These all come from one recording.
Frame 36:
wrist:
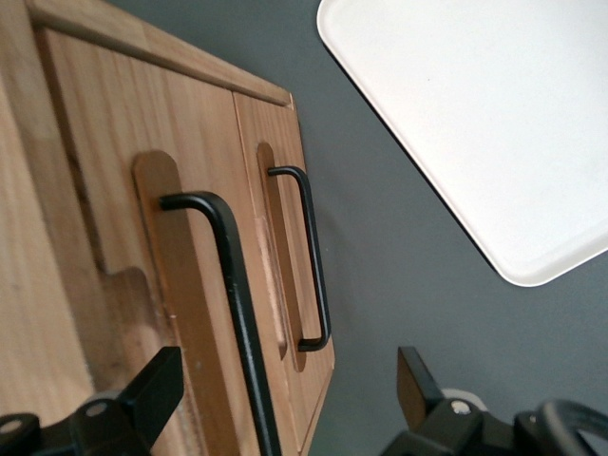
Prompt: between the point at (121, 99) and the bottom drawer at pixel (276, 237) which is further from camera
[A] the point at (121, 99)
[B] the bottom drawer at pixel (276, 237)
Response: B

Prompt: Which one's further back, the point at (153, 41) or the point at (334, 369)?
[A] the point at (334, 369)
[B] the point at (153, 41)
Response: A

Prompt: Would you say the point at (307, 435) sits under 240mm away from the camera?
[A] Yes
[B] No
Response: B

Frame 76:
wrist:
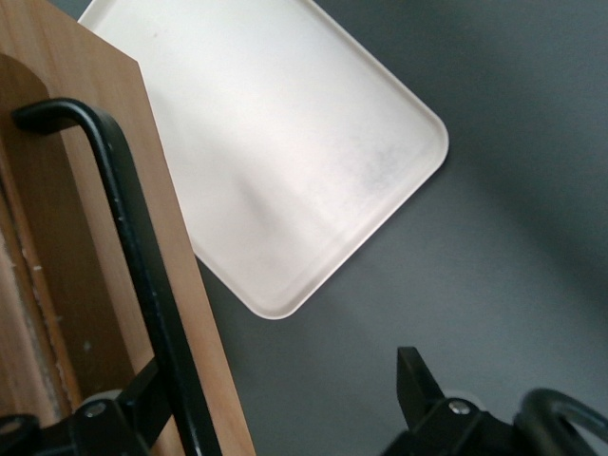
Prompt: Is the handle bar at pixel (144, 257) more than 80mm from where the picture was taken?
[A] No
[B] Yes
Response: B

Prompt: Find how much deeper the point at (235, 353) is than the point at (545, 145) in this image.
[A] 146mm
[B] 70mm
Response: B

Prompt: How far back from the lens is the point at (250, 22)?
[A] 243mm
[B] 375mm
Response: B

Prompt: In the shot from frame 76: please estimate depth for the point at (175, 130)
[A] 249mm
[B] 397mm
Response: B

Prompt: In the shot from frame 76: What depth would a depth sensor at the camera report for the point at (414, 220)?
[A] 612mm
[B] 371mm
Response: B

